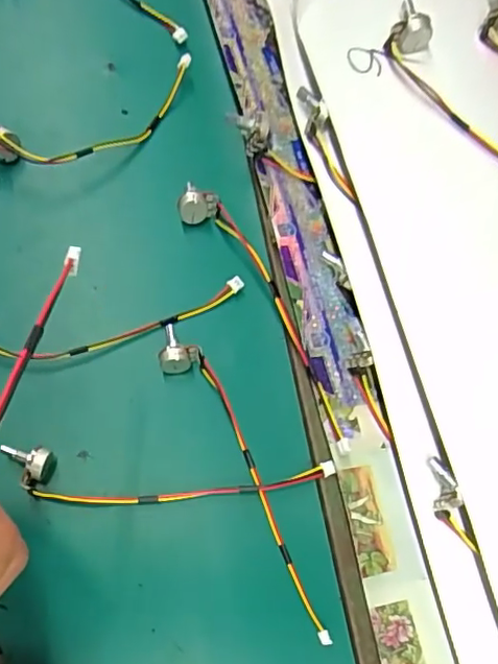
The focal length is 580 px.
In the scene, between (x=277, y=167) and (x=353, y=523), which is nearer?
(x=353, y=523)

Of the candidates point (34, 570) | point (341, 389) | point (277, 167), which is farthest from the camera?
point (277, 167)

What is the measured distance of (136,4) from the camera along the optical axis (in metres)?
0.415

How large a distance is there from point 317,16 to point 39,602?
0.356 meters

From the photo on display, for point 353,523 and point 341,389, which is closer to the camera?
point 353,523

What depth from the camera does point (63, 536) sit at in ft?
0.894

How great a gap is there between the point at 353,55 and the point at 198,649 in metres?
0.329

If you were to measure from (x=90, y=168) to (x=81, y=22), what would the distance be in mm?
117

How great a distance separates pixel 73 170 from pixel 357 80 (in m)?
0.165

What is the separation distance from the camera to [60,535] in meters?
0.272

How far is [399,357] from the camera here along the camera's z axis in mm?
316

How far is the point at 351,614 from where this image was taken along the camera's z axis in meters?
0.268

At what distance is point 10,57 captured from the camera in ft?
1.321

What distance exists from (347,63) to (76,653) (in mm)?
345

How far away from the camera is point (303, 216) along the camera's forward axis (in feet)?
1.161

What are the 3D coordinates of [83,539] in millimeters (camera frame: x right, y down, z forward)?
(-86, 108, 275)

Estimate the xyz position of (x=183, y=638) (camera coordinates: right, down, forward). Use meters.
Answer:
(-0.033, 0.155, 0.263)

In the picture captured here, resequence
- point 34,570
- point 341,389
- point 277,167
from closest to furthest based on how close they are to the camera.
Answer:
point 34,570 → point 341,389 → point 277,167

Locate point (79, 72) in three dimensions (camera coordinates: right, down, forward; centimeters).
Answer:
(-10.9, -15.2, 39.4)

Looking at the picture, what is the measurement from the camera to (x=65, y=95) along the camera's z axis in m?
0.394

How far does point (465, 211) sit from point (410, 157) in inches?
1.66

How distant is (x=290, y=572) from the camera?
10.76 inches
